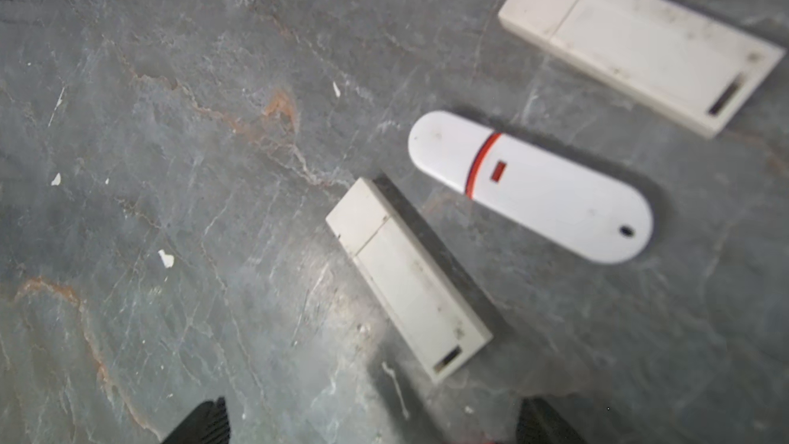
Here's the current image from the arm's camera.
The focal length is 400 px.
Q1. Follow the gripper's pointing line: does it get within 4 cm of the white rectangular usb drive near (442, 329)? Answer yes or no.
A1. Yes.

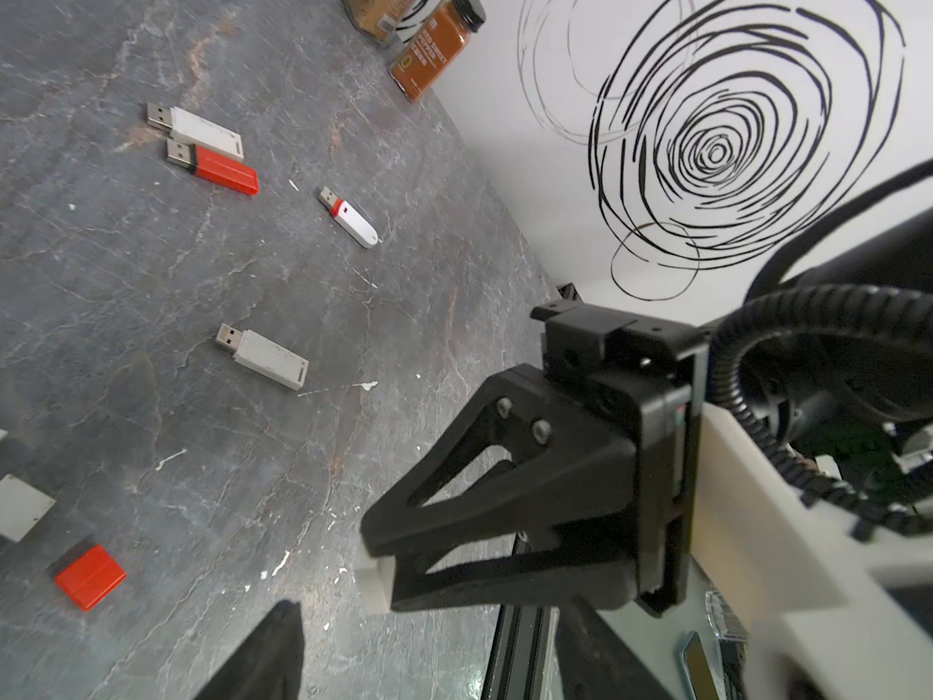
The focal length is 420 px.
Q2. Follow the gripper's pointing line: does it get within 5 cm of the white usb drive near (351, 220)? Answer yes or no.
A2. No.

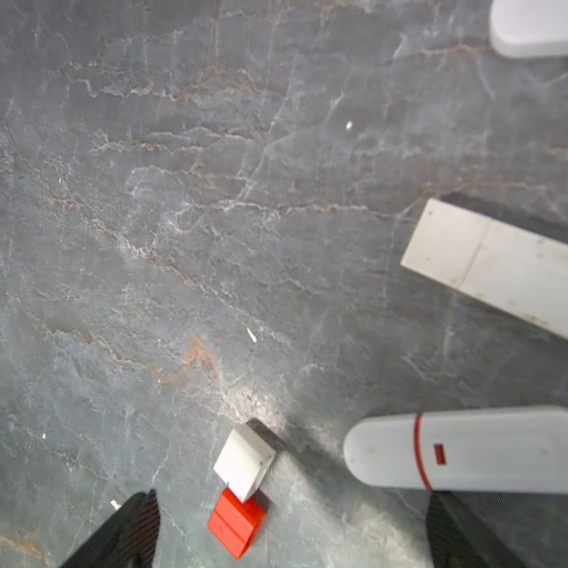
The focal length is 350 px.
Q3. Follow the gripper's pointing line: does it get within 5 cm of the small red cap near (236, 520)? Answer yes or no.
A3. Yes.

